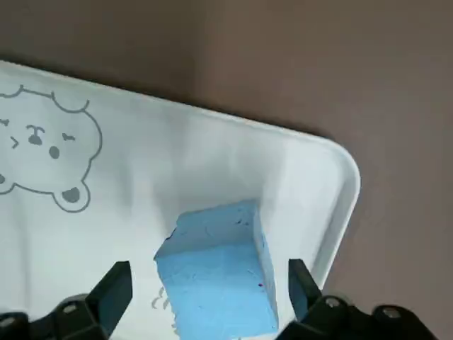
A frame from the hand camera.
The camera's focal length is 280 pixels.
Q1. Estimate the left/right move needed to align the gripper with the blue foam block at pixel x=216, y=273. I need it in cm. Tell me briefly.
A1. 0.3 cm right.

